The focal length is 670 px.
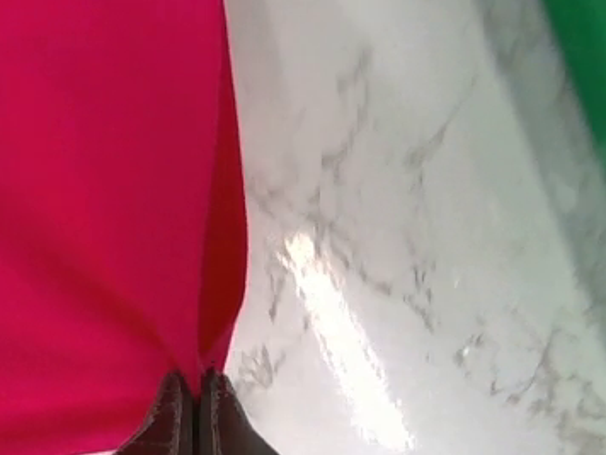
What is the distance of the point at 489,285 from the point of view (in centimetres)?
22.7

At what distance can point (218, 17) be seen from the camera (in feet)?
0.638

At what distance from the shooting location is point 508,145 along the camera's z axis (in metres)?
0.227

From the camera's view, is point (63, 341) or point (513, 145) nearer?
point (63, 341)

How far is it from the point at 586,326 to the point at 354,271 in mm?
79

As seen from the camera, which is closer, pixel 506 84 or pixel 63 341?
pixel 63 341

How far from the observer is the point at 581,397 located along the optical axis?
23.1 centimetres

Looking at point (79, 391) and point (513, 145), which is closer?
point (79, 391)

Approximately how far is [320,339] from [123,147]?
0.089 metres

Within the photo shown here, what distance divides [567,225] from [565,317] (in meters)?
0.030

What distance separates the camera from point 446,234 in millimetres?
225

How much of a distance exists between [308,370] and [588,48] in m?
0.126

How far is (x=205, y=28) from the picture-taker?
194 millimetres

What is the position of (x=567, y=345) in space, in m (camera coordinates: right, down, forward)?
(0.087, 0.039, 0.230)

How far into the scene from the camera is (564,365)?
230 millimetres

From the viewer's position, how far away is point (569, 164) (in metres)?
0.229

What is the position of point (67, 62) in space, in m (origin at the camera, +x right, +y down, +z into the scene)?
(-0.068, -0.048, 0.189)

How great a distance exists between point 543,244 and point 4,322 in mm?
173

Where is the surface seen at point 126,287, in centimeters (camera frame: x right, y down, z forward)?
(-5.1, 1.7, 18.8)

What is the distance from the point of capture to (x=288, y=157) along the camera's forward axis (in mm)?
218

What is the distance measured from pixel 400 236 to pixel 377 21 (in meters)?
0.068
